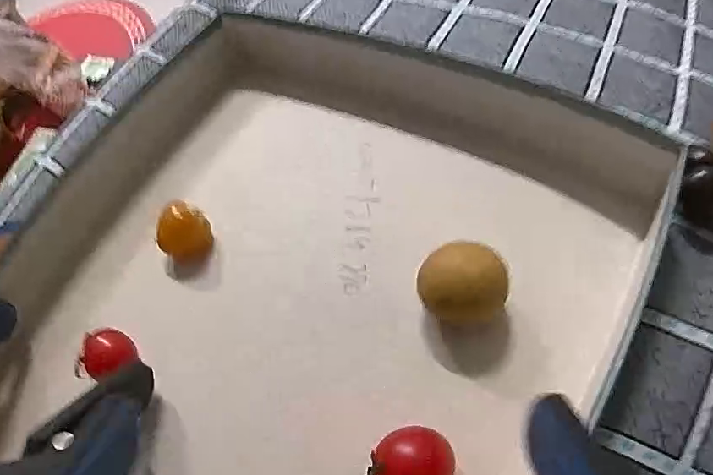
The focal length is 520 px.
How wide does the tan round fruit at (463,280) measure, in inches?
1.0 inches

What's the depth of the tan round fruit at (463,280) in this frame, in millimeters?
143 millimeters

